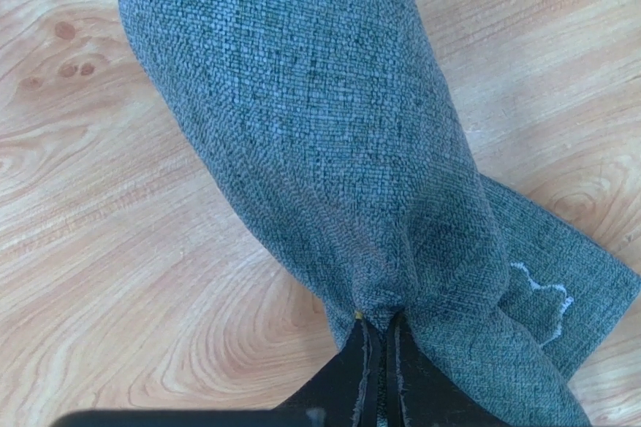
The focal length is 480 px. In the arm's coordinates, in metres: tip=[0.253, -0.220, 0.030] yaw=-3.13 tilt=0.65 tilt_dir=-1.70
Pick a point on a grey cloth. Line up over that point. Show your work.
Grey cloth: pixel (300, 81)
Going straight down, the gripper lands at: (378, 305)
Offset right in the image ≈ -0.022 m
Offset up in the image ≈ 0.068 m
Image right, in the arm's axes = (cos(yaw), sin(yaw)) = (cos(-3.13), sin(-3.13)) = (-1.000, -0.012)
Image up, in the arm's axes = (-sin(yaw), cos(yaw)) = (0.012, -1.000)
Move = offset right × image right + offset up × image up = -0.022 × (-1.000, -0.012) + 0.068 × (0.012, -1.000) = (0.023, -0.068) m
Target = tip + move = (0.253, -0.220) + (0.023, -0.068) = (0.276, -0.288) m
Distance to move = √(0.023² + (-0.068)²) = 0.072 m
Lined up before moving (within 0.02 m)? 0.072 ≥ 0.02, so no
